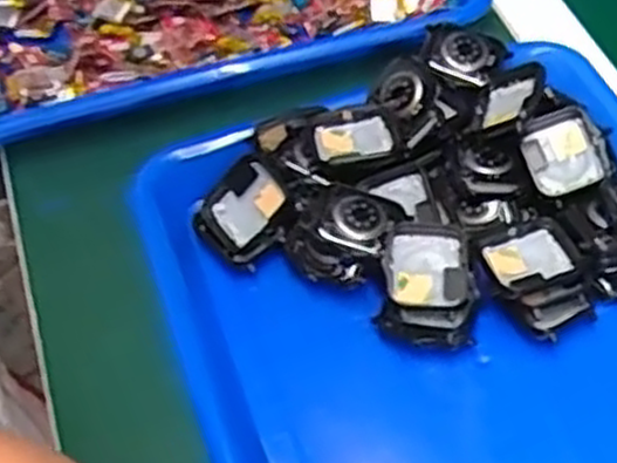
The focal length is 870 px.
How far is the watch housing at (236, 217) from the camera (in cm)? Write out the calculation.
Endpoints: (211, 248), (280, 180)
Real size ≈ 4.8 cm
Apparent size = √((280 - 211)² + (248 - 180)²) = 97 px
Depth = focal length · real size / apparent size = 870 · 4.8 / 97 = 43.1 cm
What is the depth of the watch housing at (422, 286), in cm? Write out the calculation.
Endpoints: (429, 225), (429, 347)
Real size ≈ 5.6 cm
Apparent size = 347 - 225 = 122 px
Depth = focal length · real size / apparent size = 870 · 5.6 / 122 = 39.9 cm
